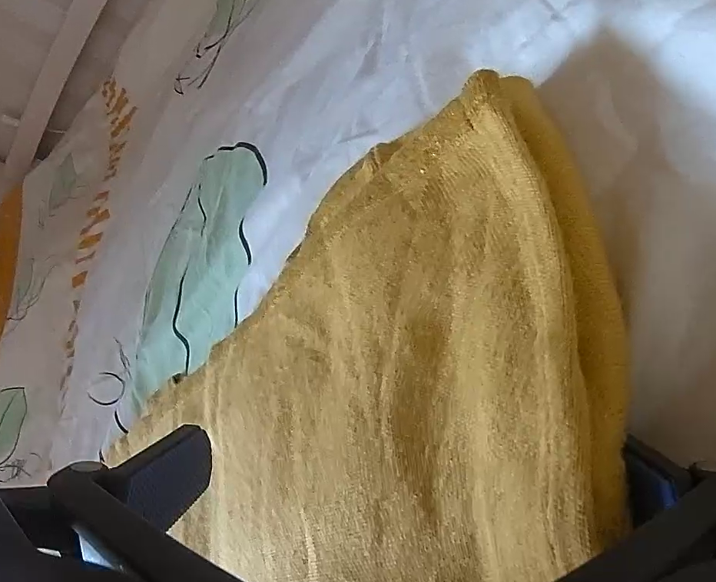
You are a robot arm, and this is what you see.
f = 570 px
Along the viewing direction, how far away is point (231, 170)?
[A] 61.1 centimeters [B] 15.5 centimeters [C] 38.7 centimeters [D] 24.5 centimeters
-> [C]
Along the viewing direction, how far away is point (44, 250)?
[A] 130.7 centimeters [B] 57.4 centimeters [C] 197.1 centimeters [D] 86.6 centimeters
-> [D]
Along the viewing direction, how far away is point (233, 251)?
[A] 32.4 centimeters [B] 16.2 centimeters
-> [A]
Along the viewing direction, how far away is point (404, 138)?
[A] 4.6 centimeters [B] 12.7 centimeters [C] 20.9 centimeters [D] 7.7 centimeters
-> [C]
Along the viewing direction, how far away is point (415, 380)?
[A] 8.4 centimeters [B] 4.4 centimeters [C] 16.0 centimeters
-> [C]
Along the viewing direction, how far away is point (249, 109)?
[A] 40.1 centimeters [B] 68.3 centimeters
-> [A]
